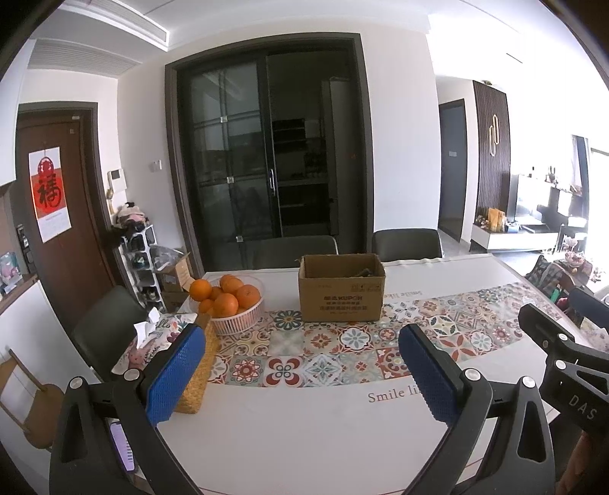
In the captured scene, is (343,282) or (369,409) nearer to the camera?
(369,409)

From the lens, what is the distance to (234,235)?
192.3 centimetres

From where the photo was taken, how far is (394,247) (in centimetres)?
101.4

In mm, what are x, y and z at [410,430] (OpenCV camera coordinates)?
(211, 331, 325)

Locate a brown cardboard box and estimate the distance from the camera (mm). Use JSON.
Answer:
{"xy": [341, 288], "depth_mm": 601}

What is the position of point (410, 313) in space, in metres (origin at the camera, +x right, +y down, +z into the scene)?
(0.334, 0.169, 0.652)

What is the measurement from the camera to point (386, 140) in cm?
147.0

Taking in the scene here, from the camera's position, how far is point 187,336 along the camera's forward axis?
0.097m

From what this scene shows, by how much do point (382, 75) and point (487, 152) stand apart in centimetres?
193.7

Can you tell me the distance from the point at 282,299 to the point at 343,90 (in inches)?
67.53

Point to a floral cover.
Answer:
[164, 342]

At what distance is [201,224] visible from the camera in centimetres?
188.4

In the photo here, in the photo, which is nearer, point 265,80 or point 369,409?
point 369,409

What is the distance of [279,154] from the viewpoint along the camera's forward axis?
69.27 inches

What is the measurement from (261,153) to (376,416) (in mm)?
1742

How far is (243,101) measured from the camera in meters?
1.452

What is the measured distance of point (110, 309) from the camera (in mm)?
654

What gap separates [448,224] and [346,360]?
363.5cm

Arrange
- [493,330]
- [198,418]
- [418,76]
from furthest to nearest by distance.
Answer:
[418,76] > [493,330] > [198,418]

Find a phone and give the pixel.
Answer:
(124, 446)
